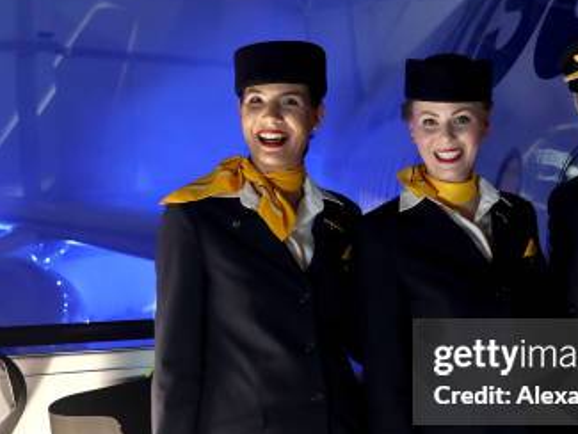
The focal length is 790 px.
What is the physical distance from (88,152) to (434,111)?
1.21 metres

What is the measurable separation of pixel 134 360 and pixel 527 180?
4.94ft

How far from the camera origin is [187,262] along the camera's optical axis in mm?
1691

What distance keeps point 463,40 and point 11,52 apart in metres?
1.50

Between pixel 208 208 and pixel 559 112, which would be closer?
pixel 208 208

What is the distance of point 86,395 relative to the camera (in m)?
2.39

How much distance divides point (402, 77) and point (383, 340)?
129 centimetres

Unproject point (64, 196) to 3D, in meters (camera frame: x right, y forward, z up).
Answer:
(-0.71, 2.54, 0.06)

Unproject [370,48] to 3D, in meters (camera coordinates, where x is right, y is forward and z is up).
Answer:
(0.28, 2.74, 0.57)

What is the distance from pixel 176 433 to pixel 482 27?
6.07ft

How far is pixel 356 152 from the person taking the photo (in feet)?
8.97

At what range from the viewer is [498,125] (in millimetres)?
2837

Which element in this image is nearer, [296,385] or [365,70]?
[296,385]

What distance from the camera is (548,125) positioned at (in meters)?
2.84

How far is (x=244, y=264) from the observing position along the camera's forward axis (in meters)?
1.69

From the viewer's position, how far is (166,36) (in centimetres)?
260

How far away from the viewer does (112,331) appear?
2.54m

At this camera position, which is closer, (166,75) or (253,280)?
(253,280)

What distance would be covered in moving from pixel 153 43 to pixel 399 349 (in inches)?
55.2

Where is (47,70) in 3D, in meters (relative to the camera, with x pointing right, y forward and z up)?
(-0.75, 2.51, 0.45)

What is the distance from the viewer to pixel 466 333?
1.71 metres

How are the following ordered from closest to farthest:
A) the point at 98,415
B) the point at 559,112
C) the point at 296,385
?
the point at 296,385 → the point at 98,415 → the point at 559,112

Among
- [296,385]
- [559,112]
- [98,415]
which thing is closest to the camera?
[296,385]
